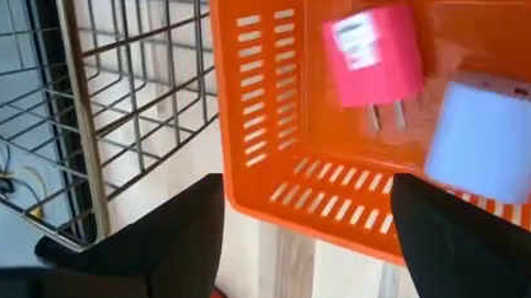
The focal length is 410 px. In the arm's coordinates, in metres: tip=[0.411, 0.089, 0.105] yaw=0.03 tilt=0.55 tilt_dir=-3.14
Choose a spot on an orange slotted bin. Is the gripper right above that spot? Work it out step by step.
Orange slotted bin: at (271, 79)
Going straight down, the gripper lands at: (414, 97)
Offset right in the picture ≈ -0.066 m
Offset up in the picture ≈ 0.005 m
Picture right, in the arm's axes = (cos(yaw), sin(yaw)) = (cos(0.03), sin(0.03)) = (1.000, 0.030)
Picture up, in the arm's axes = (-sin(yaw), cos(yaw)) = (-0.030, 1.000)
Move = offset right × picture right + offset up × picture up = -0.066 × (1.000, 0.030) + 0.005 × (-0.030, 1.000) = (-0.066, 0.003) m
New position = tip + move = (0.411, 0.089) + (-0.066, 0.003) = (0.345, 0.092) m
Length of the move = √((-0.066)² + 0.003²) = 0.066 m
Lined up (within 0.02 m)? 0.066 ≥ 0.02, so no
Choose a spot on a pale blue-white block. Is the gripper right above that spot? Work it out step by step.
Pale blue-white block: at (494, 136)
Going straight down, the gripper lands at: (414, 97)
Offset right in the picture ≈ 0.037 m
Offset up in the picture ≈ -0.004 m
Picture right, in the arm's axes = (cos(yaw), sin(yaw)) = (cos(0.03), sin(0.03)) = (1.000, 0.030)
Picture up, in the arm's axes = (-sin(yaw), cos(yaw)) = (-0.030, 1.000)
Move = offset right × picture right + offset up × picture up = 0.037 × (1.000, 0.030) + (-0.004) × (-0.030, 1.000) = (0.037, -0.003) m
New position = tip + move = (0.411, 0.089) + (0.037, -0.003) = (0.448, 0.086) m
Length of the move = √(0.037² + (-0.003)²) = 0.037 m
Lined up (within 0.02 m)? 0.037 ≥ 0.02, so no
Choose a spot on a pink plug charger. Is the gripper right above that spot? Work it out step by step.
Pink plug charger: at (373, 60)
Going straight down, the gripper lands at: (414, 97)
Offset right in the picture ≈ -0.010 m
Offset up in the picture ≈ 0.022 m
Picture right, in the arm's axes = (cos(yaw), sin(yaw)) = (cos(0.03), sin(0.03)) = (1.000, 0.030)
Picture up, in the arm's axes = (-sin(yaw), cos(yaw)) = (-0.030, 1.000)
Move = offset right × picture right + offset up × picture up = -0.010 × (1.000, 0.030) + 0.022 × (-0.030, 1.000) = (-0.011, 0.022) m
New position = tip + move = (0.411, 0.089) + (-0.011, 0.022) = (0.400, 0.111) m
Length of the move = √((-0.011)² + 0.022²) = 0.025 m
Lined up (within 0.02 m)? 0.025 ≥ 0.02, so no
